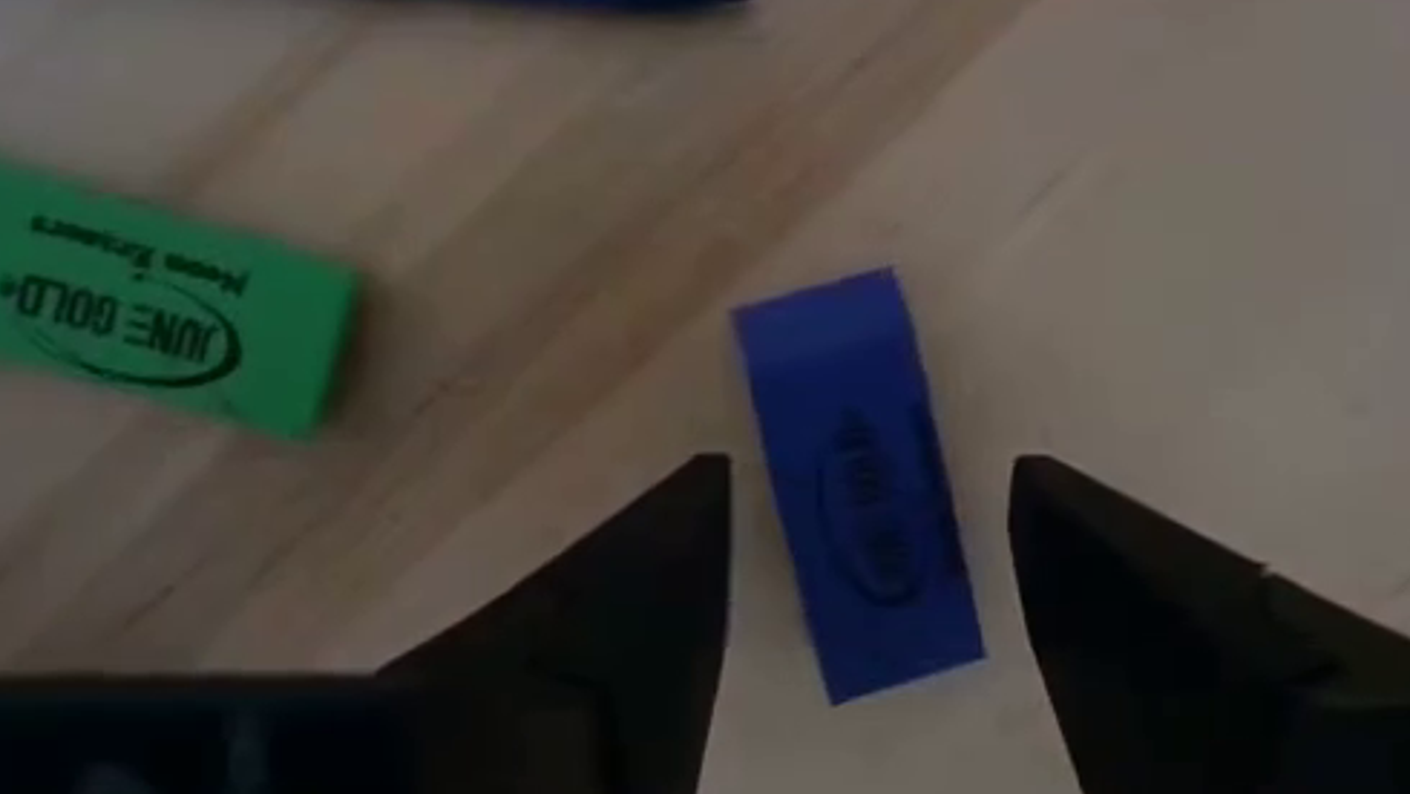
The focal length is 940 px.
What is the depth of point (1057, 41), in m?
0.12
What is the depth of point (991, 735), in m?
0.12
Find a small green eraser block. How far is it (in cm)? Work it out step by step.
Location: (50, 277)
Endpoints: (95, 382), (144, 204)
Apparent size = sqrt((144 - 95)**2 + (382 - 204)**2) = 185 px
Actual size ~ 2.0 cm
Depth = focal length * actual size / apparent size = 940 * 2.0 / 185 = 10.2 cm
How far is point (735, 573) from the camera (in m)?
0.12
